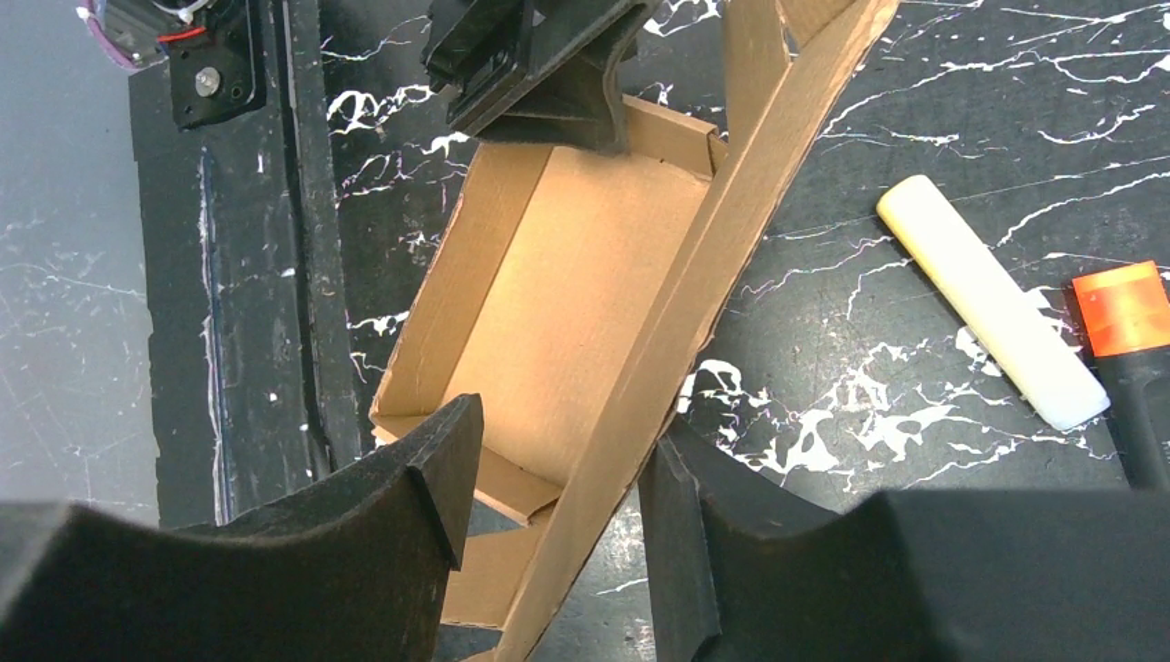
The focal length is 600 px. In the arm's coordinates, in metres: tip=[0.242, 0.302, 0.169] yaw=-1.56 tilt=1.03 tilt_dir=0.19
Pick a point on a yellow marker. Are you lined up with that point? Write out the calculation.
Yellow marker: pixel (1054, 379)
Spot straight below the gripper: (655, 411)
Error right in the picture ~ 0.163 m
Error up in the picture ~ 0.011 m
Picture right, in the arm's axes = (cos(yaw), sin(yaw)) = (cos(-1.56), sin(-1.56)) = (0.011, -1.000)
Picture up, in the arm's axes = (-sin(yaw), cos(yaw)) = (1.000, 0.011)
Move = error right * picture right + error up * picture up = 0.163 * (0.011, -1.000) + 0.011 * (1.000, 0.011) = (0.013, -0.163) m
New position = tip + move = (0.242, 0.302) + (0.013, -0.163) = (0.255, 0.139) m
Distance to move = sqrt(0.013**2 + (-0.163)**2) = 0.164 m
Lined up (within 0.02 m)? 0.164 >= 0.02, so no
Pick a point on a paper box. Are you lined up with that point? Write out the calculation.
Paper box: pixel (595, 251)
Spot straight below the gripper: (655, 411)
Error right in the picture ~ -0.028 m
Error up in the picture ~ 0.081 m
Picture right, in the arm's axes = (cos(yaw), sin(yaw)) = (cos(-1.56), sin(-1.56)) = (0.011, -1.000)
Picture up, in the arm's axes = (-sin(yaw), cos(yaw)) = (1.000, 0.011)
Move = error right * picture right + error up * picture up = -0.028 * (0.011, -1.000) + 0.081 * (1.000, 0.011) = (0.081, 0.029) m
New position = tip + move = (0.242, 0.302) + (0.081, 0.029) = (0.323, 0.331) m
Distance to move = sqrt(0.081**2 + 0.029**2) = 0.086 m
Lined up (within 0.02 m)? 0.086 >= 0.02, so no
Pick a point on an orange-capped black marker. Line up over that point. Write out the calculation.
Orange-capped black marker: pixel (1123, 302)
Spot straight below the gripper: (655, 411)
Error right in the picture ~ 0.187 m
Error up in the picture ~ 0.040 m
Picture right, in the arm's axes = (cos(yaw), sin(yaw)) = (cos(-1.56), sin(-1.56)) = (0.011, -1.000)
Picture up, in the arm's axes = (-sin(yaw), cos(yaw)) = (1.000, 0.011)
Move = error right * picture right + error up * picture up = 0.187 * (0.011, -1.000) + 0.040 * (1.000, 0.011) = (0.042, -0.187) m
New position = tip + move = (0.242, 0.302) + (0.042, -0.187) = (0.284, 0.115) m
Distance to move = sqrt(0.042**2 + (-0.187)**2) = 0.192 m
Already lined up (within 0.02 m)? 0.192 >= 0.02, so no
